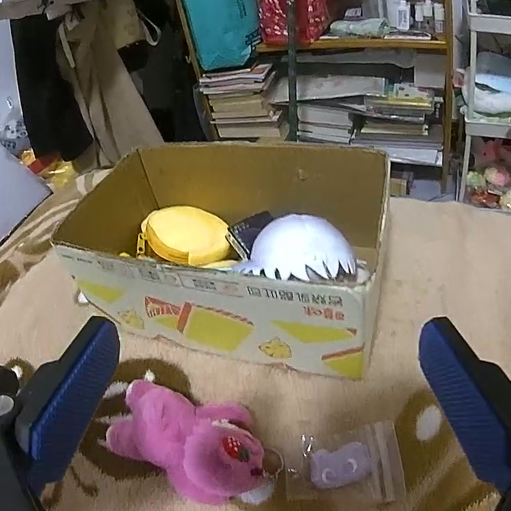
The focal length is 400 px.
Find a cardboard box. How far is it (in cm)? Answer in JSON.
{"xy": [301, 326], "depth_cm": 24.4}
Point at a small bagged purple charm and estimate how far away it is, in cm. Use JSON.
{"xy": [341, 467], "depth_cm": 22.0}
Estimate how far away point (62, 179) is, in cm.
114.1
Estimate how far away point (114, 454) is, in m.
0.252
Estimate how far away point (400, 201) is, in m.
0.436
